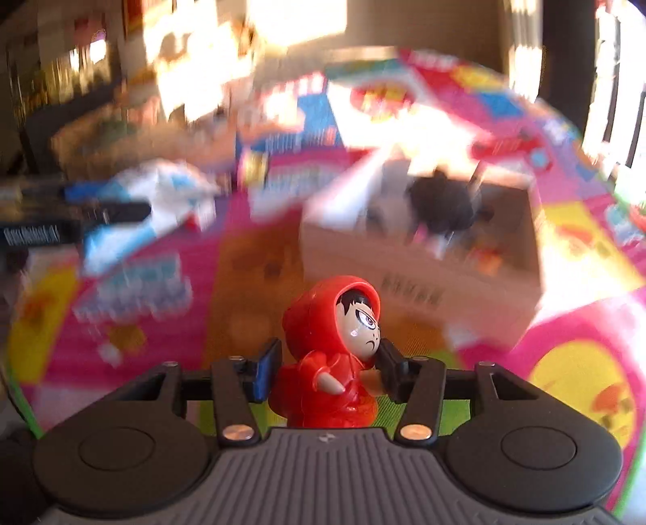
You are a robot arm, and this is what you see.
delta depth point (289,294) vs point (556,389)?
Something like 9.4 centimetres.
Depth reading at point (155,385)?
It's 7.6 centimetres away.
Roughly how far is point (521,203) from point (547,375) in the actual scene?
roughly 20.2 centimetres
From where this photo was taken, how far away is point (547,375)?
Close to 18.4 centimetres.
